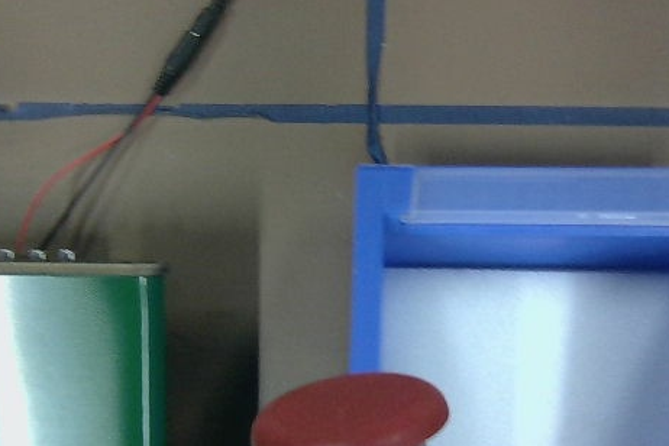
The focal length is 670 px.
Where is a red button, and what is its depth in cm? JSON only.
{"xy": [352, 426], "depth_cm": 13.9}
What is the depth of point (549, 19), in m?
0.35
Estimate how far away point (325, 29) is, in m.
0.36
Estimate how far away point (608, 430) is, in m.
0.35
